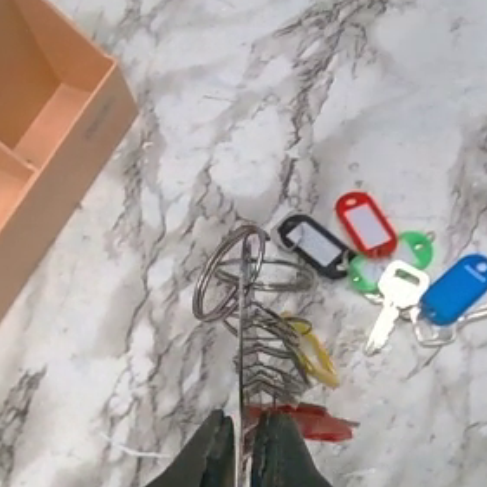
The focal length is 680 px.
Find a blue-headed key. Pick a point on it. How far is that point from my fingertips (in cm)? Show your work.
Where the fingertips would meet: pixel (250, 428), depth ~ 14.9 cm
Blue-headed key: pixel (463, 283), depth ~ 35.4 cm
Ahead = object depth - fingertip depth = 35.4 - 14.9 = 20.5 cm
Right of the fingertips ~ 10.1 cm
Down from the fingertips ~ -5.0 cm
Straight-line distance = sqrt(ahead**2 + right**2 + down**2) = sqrt(20.5**2 + 10.1**2 + (-5.0)**2) = 23.4 cm
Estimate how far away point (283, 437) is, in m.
0.123
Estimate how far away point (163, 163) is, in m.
0.409
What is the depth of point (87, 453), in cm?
34.6
